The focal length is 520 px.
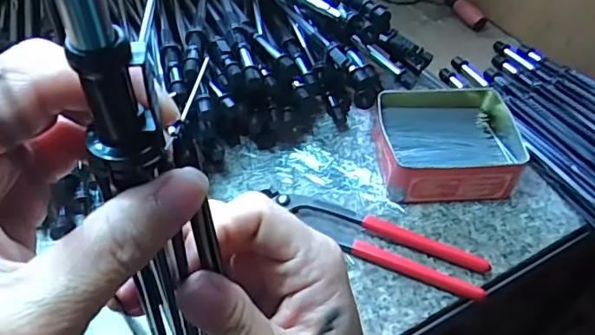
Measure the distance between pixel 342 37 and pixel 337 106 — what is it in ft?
0.23

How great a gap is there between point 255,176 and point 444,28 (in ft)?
1.26

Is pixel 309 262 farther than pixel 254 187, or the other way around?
pixel 254 187

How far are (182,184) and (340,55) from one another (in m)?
0.38

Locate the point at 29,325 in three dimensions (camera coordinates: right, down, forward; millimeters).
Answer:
(-62, 36, 120)

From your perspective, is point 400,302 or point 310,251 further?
point 400,302

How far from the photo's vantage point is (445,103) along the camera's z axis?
0.51m

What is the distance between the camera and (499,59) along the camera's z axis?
64.7 cm

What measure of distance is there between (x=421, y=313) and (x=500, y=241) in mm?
105

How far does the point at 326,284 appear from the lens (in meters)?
0.20

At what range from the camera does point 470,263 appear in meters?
0.42

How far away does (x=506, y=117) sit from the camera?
489 millimetres

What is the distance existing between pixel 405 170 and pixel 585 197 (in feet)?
0.56

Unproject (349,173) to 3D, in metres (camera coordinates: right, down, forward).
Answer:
(0.049, 0.005, 0.491)

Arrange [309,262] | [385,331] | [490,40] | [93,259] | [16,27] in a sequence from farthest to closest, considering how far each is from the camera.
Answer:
[490,40]
[16,27]
[385,331]
[309,262]
[93,259]

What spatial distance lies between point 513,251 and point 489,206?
1.86 inches

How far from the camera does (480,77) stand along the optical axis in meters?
0.62

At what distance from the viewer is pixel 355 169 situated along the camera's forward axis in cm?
49.4

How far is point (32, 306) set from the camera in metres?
0.12

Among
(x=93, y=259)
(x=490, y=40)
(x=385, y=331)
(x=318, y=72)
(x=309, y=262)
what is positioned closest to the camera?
(x=93, y=259)

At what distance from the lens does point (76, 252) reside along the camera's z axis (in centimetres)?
12.9

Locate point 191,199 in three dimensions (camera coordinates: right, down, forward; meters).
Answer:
(-0.029, 0.009, 0.142)

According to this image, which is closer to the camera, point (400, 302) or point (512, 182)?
point (400, 302)
